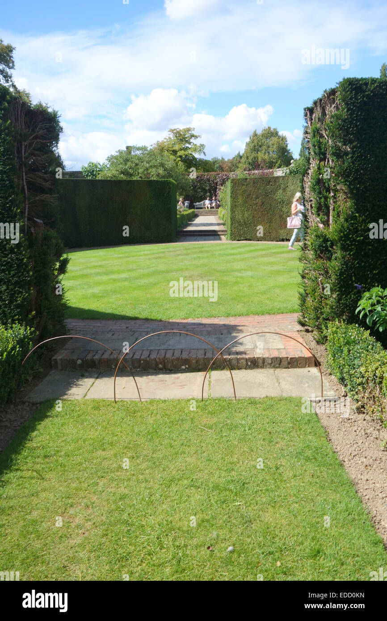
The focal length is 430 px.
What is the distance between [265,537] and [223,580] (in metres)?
0.47

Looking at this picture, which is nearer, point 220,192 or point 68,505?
point 68,505

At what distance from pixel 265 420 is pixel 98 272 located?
963 cm

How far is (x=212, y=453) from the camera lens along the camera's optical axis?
13.1 feet

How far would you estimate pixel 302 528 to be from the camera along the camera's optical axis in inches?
121

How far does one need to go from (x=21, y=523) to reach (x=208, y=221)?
1251 inches

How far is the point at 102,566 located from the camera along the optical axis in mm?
2811

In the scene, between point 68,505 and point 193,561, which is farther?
point 68,505

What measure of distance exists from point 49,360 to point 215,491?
382 cm

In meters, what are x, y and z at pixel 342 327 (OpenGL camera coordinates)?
(1.99, -0.22, -5.67)

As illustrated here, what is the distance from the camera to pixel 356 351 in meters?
4.92

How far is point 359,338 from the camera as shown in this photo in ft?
16.9

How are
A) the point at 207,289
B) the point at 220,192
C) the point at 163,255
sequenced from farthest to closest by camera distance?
the point at 220,192
the point at 163,255
the point at 207,289

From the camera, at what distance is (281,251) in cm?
1659

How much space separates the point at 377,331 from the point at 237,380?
85.7 inches

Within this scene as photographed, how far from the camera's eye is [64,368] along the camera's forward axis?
243 inches

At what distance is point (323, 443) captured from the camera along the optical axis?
4121mm

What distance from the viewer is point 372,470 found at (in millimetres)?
3729

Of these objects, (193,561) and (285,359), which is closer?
(193,561)

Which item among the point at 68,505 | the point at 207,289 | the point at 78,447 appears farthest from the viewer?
the point at 207,289

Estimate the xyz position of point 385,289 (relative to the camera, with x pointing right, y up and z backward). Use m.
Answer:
(2.18, 0.24, -4.82)

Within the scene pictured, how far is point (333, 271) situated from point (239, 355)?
1737 millimetres

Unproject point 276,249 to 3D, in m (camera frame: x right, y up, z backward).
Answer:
(3.42, 2.53, -17.52)
